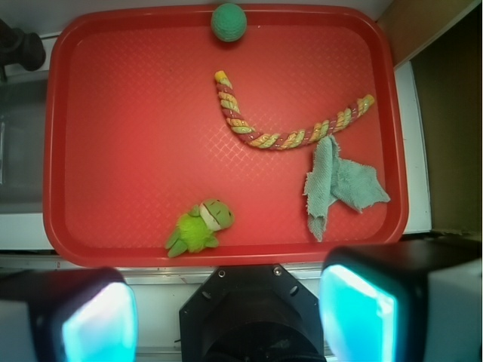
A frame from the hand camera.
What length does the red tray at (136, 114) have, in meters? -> Lengthwise, the red tray at (136, 114) comes in at around 0.441 m.
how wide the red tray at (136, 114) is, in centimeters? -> The real-world width of the red tray at (136, 114) is close to 27.5 cm.
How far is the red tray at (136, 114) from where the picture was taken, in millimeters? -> Relative to the camera, the red tray at (136, 114) sits at a depth of 310 mm.
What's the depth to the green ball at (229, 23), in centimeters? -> The camera is separated from the green ball at (229, 23) by 29.3 cm.
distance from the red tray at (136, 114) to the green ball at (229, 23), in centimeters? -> Straight-line distance, the red tray at (136, 114) to the green ball at (229, 23): 16.0 cm.
